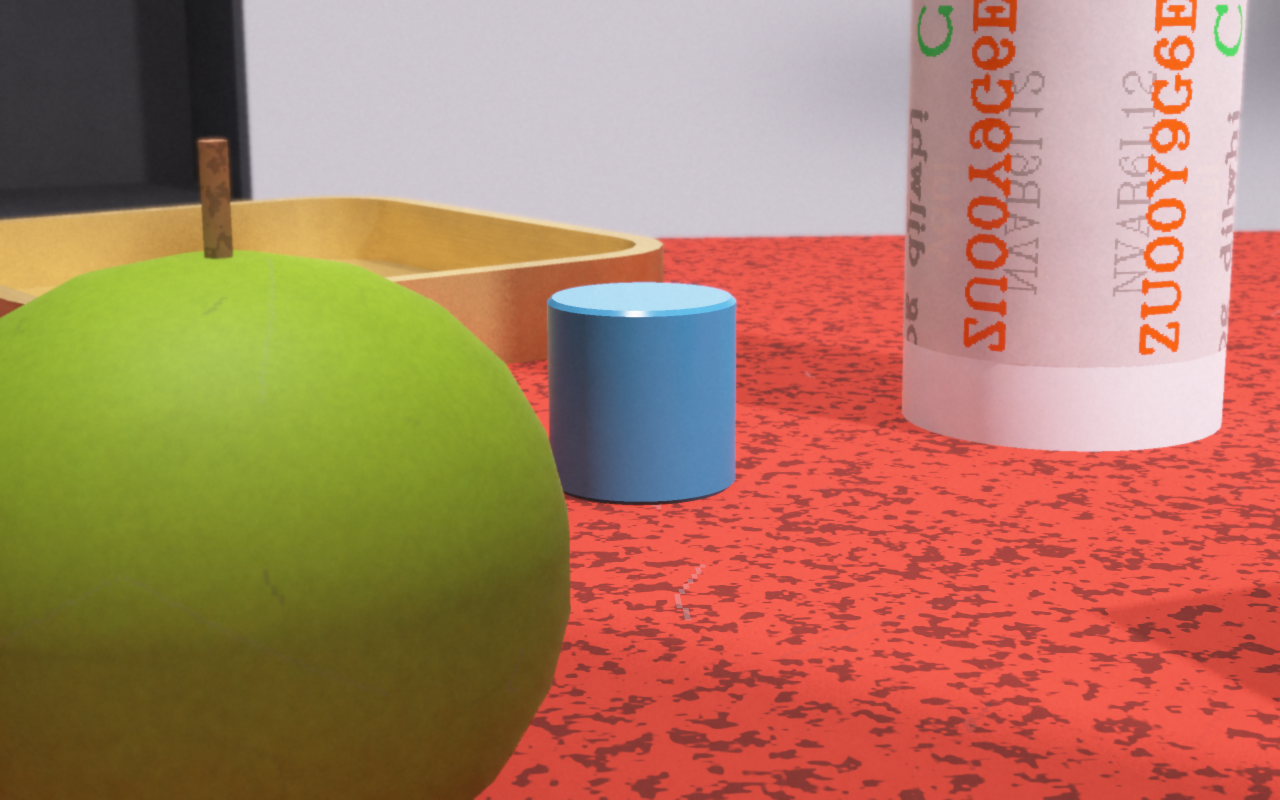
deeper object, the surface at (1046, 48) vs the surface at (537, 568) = surface at (1046, 48)
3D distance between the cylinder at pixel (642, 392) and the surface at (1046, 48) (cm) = 9.2
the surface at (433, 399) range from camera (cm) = 15.8
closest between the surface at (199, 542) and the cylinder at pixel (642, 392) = surface at (199, 542)
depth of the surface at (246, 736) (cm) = 14.7
